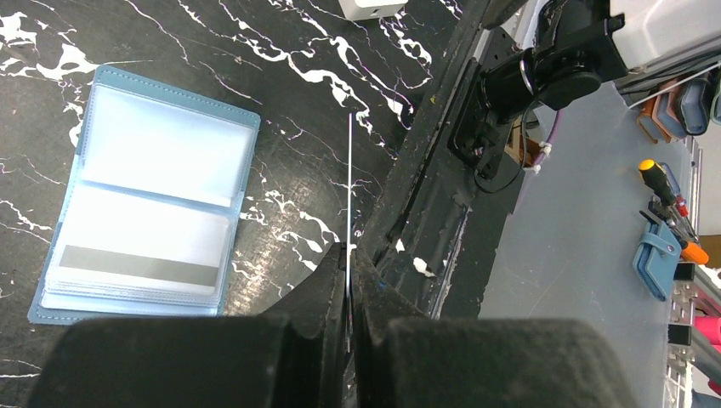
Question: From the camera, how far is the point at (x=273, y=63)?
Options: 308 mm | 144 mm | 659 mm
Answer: 308 mm

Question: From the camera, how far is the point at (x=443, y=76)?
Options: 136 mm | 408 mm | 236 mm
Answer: 408 mm

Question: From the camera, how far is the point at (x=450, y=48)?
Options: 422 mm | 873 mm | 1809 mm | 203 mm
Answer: 422 mm

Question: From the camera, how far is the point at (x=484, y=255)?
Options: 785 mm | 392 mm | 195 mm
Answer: 392 mm

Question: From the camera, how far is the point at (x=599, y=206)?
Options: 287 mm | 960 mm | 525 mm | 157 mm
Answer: 525 mm

